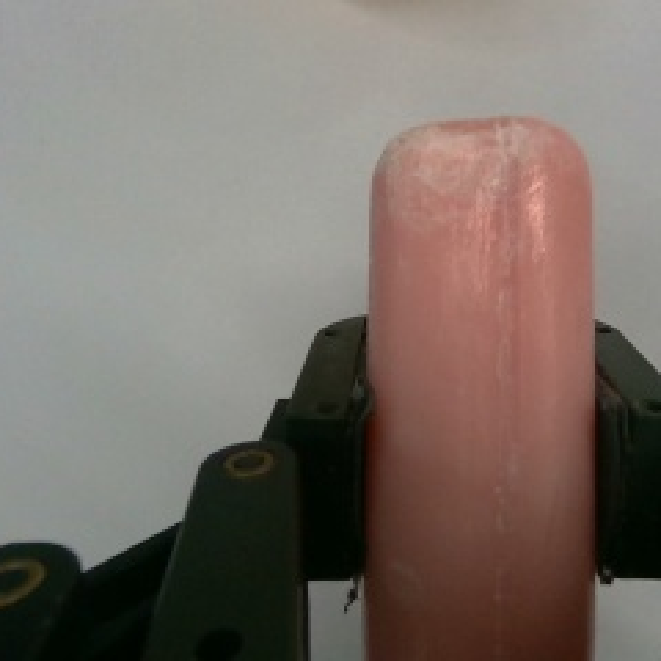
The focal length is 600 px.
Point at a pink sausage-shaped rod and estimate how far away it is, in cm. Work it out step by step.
Position in the image: (480, 475)
Edge pixels: (375, 389), (590, 389)
Size in the image = 590 - 375 = 215 px
True size ≈ 2.8 cm
Depth = focal length · true size / size in the image = 600 · 2.8 / 215 = 7.8 cm
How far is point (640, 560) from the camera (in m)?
0.076
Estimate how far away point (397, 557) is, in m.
0.076
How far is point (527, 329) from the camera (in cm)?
7.5
